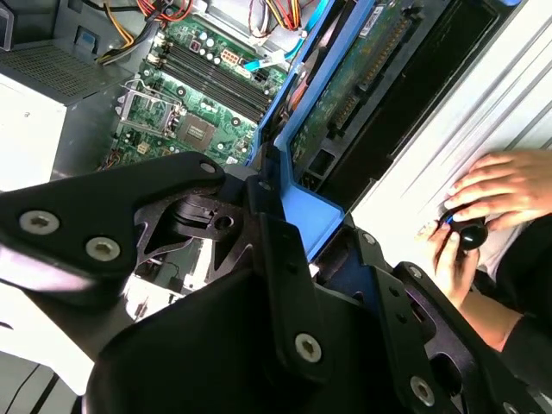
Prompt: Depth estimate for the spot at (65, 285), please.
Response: Maybe 6.3 cm.

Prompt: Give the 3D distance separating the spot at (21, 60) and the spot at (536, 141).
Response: 59.5 cm or so.

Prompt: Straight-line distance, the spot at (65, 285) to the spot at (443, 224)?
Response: Just about 50.6 cm.

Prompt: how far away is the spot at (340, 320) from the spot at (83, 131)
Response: Somewhere around 34.8 cm.

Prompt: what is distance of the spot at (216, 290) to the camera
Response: Around 7.7 cm.

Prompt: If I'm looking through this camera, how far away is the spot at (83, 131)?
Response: About 34.2 cm.

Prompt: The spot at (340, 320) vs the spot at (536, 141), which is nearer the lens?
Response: The closer one is the spot at (340, 320).

